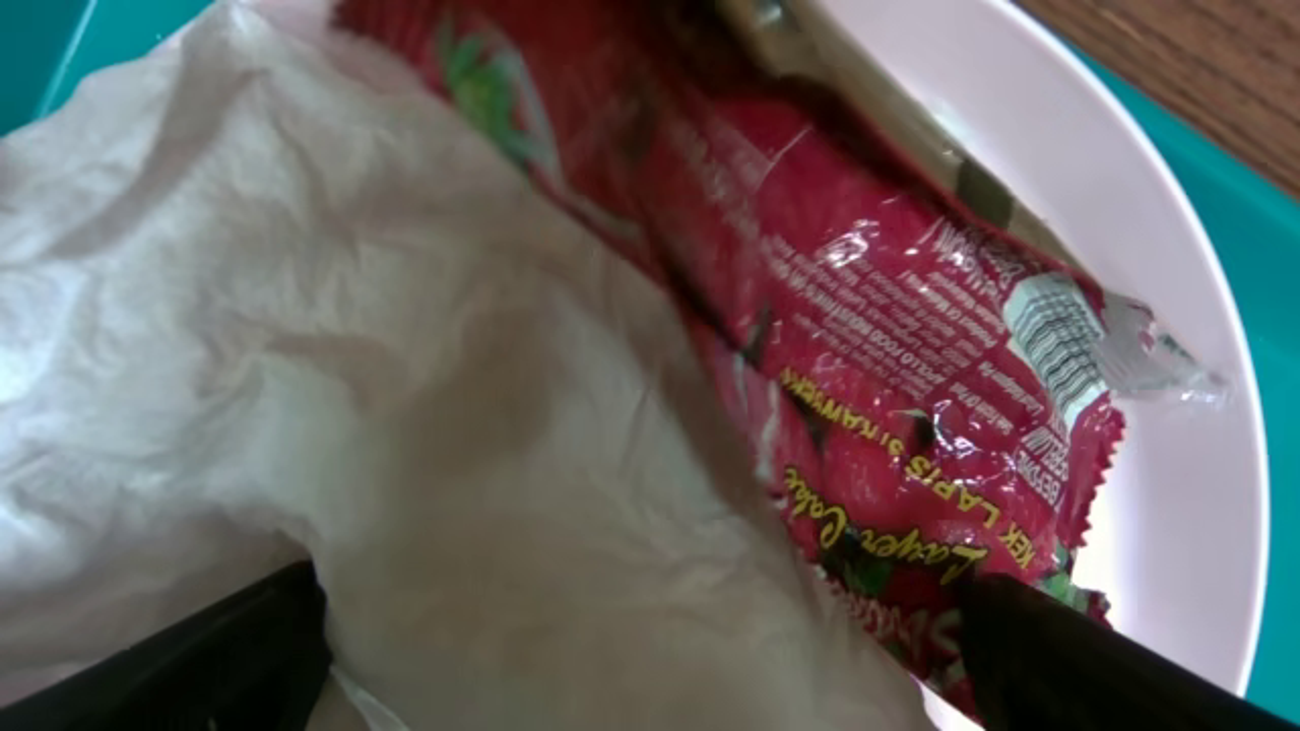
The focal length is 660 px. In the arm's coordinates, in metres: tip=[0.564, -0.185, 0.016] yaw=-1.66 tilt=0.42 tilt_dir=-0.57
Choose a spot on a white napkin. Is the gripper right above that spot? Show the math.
White napkin: pixel (346, 366)
Spot straight below the gripper: (646, 600)
Error right in the image ~ -0.041 m
Error up in the image ~ 0.034 m
Image right, in the arm's axes = (cos(yaw), sin(yaw)) = (cos(-1.66), sin(-1.66)) = (-0.089, -0.996)
Image up, in the arm's axes = (-sin(yaw), cos(yaw)) = (0.996, -0.089)
Move = error right * image right + error up * image up = -0.041 * (-0.089, -0.996) + 0.034 * (0.996, -0.089) = (0.038, 0.038) m
Target = tip + move = (0.564, -0.185) + (0.038, 0.038) = (0.602, -0.147) m
Length of the move = sqrt(0.038**2 + 0.038**2) = 0.054 m
Lined up (within 0.02 m)? 0.054 >= 0.02, so no
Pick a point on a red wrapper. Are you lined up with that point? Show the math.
Red wrapper: pixel (896, 334)
Spot straight below the gripper: (646, 600)
Error right in the image ~ 0.031 m
Error up in the image ~ 0.039 m
Image right, in the arm's axes = (cos(yaw), sin(yaw)) = (cos(-1.66), sin(-1.66)) = (-0.089, -0.996)
Image up, in the arm's axes = (-sin(yaw), cos(yaw)) = (0.996, -0.089)
Move = error right * image right + error up * image up = 0.031 * (-0.089, -0.996) + 0.039 * (0.996, -0.089) = (0.036, -0.034) m
Target = tip + move = (0.564, -0.185) + (0.036, -0.034) = (0.600, -0.219) m
Length of the move = sqrt(0.036**2 + (-0.034)**2) = 0.050 m
Lined up (within 0.02 m)? 0.050 >= 0.02, so no
